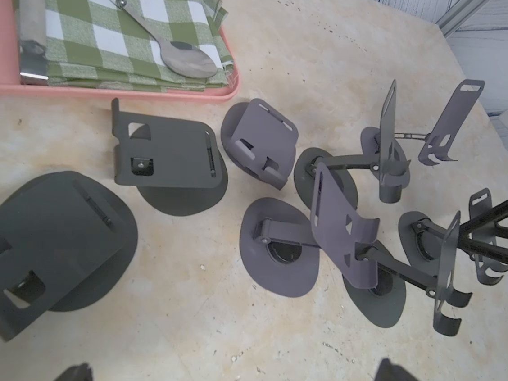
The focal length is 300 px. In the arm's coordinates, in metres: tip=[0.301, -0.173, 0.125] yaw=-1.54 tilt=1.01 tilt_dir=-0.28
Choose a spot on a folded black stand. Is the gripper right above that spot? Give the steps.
Folded black stand: at (45, 240)
Going straight down, the gripper lands at: (144, 371)
Gap right in the picture ≈ -0.068 m
Gap up in the picture ≈ 0.062 m
Picture right, in the arm's axes = (cos(yaw), sin(yaw)) = (cos(-1.54), sin(-1.54)) = (0.031, -1.000)
Picture up, in the arm's axes = (-sin(yaw), cos(yaw)) = (1.000, 0.031)
Move = gap right * picture right + gap up * picture up = -0.068 * (0.031, -1.000) + 0.062 * (1.000, 0.031) = (0.060, 0.070) m
New position = tip + move = (0.301, -0.173) + (0.060, 0.070) = (0.361, -0.103) m
Distance to move = sqrt(0.060^2 + 0.070^2) = 0.092 m
Lined up (within 0.02 m)? 0.092 >= 0.02, so no
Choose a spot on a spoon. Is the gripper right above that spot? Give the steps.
Spoon: at (185, 57)
Going straight down, the gripper lands at: (144, 371)
Gap right in the picture ≈ 0.002 m
Gap up in the picture ≈ 0.234 m
Picture right, in the arm's axes = (cos(yaw), sin(yaw)) = (cos(-1.54), sin(-1.54)) = (0.031, -1.000)
Picture up, in the arm's axes = (-sin(yaw), cos(yaw)) = (1.000, 0.031)
Move = gap right * picture right + gap up * picture up = 0.002 * (0.031, -1.000) + 0.234 * (1.000, 0.031) = (0.234, 0.005) m
New position = tip + move = (0.301, -0.173) + (0.234, 0.005) = (0.535, -0.168) m
Distance to move = sqrt(0.234^2 + 0.005^2) = 0.234 m
Lined up (within 0.02 m)? 0.234 >= 0.02, so no
